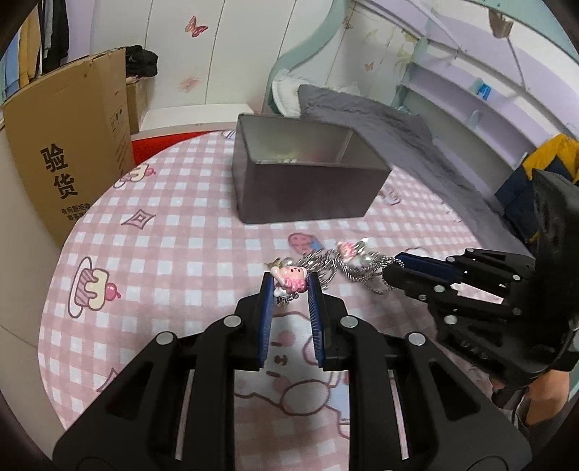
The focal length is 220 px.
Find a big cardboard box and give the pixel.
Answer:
[72, 145]

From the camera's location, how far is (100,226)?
0.491ft

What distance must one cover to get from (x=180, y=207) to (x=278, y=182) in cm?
9.7

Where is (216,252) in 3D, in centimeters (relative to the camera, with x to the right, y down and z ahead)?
(-5.9, 2.3, 17.1)

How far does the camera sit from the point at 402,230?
9.79 inches

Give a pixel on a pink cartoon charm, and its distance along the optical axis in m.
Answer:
(294,282), 0.122 m

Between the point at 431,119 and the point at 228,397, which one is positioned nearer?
the point at 228,397

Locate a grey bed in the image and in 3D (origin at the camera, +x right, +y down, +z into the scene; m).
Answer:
(398, 138), at (0.605, -0.477, 1.094)

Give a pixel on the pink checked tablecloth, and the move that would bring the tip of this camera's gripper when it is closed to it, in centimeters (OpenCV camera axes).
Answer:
(181, 232), offset (-9.2, -2.7, 4.3)

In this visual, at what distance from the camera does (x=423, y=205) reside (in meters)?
0.306

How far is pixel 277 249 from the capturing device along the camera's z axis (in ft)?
0.617

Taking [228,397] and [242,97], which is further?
[242,97]

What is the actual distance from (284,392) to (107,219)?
0.675 ft

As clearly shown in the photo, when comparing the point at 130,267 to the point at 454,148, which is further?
the point at 454,148

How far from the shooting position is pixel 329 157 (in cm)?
28.0

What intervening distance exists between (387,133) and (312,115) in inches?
16.88

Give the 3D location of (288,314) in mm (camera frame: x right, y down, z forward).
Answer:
(-2, 65, 151)

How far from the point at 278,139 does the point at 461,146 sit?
1633mm

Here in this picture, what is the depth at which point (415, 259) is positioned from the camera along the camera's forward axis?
0.508ft

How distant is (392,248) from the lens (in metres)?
0.223

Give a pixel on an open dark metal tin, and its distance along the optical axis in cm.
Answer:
(308, 196), 19.3 cm

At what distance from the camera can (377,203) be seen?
27.2cm
